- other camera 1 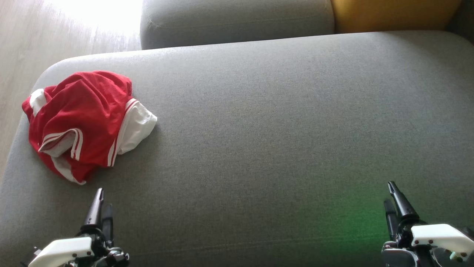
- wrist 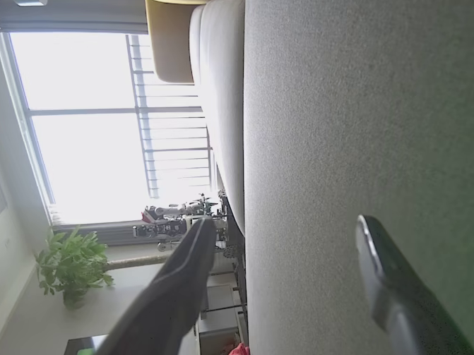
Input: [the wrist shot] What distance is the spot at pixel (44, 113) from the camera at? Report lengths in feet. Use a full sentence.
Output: The camera's distance to the spot at pixel (44, 113) comes out to 12 feet.
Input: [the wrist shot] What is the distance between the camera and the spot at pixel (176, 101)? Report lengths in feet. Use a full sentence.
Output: Looking through the camera, the spot at pixel (176, 101) is about 13 feet away.
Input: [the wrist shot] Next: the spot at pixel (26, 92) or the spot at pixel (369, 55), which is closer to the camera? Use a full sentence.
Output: Of the two, the spot at pixel (26, 92) and the spot at pixel (369, 55), the one nearest the camera is the spot at pixel (369, 55).
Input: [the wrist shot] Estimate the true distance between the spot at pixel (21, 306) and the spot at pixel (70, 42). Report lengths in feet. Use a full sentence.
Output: In the real scene, the spot at pixel (21, 306) and the spot at pixel (70, 42) are separated by 8 feet, point to point.
